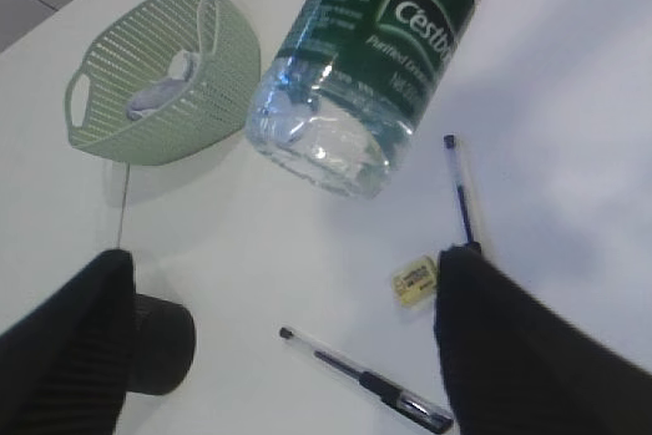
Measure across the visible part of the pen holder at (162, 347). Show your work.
Physical size ≈ 7.9 cm
Edges: (159, 395), (168, 301)
Apparent size = √((168 − 159)² + (395 − 301)²) = 94 px
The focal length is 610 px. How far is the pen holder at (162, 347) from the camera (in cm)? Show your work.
Distance = focal length × physical size / apparent size = 610 × 7.9 / 94 = 51.3 cm
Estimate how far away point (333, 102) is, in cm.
21.0
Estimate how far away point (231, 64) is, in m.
0.582
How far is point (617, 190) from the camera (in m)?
0.368
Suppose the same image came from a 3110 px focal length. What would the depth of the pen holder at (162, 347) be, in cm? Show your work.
Distance = focal length × physical size / apparent size = 3110 × 7.9 / 94 = 261.4 cm
